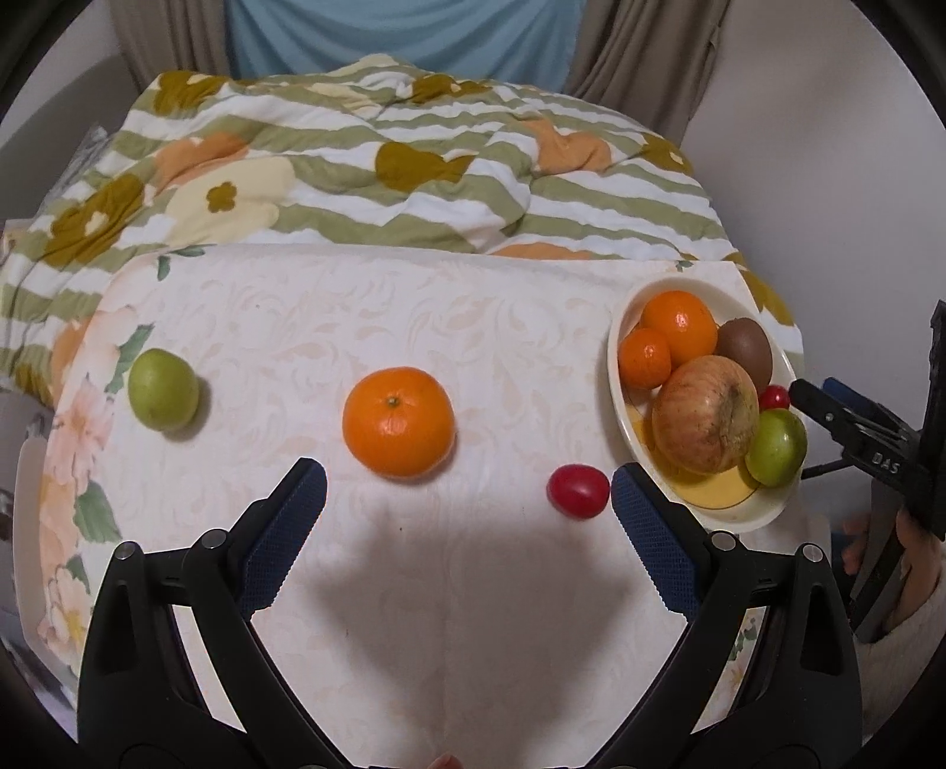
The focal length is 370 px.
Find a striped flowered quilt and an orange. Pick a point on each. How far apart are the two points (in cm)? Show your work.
Striped flowered quilt: pixel (414, 154), depth ≈ 56.7 cm
Orange: pixel (399, 429), depth ≈ 16.4 cm
Gap across the image ≈ 40.4 cm
Depth gap = 56.7 - 16.4 = 40.3 cm
Straight-line distance = √(gap across the image² + depth gap²) = √(40.4² + 40.3²) = 57.1 cm
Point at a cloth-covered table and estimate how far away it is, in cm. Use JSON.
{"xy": [355, 320], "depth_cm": 23.6}
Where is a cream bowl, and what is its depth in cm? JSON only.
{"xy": [739, 515], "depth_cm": 17.6}
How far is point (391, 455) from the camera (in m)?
0.164
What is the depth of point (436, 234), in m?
0.461
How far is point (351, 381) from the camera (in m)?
0.216
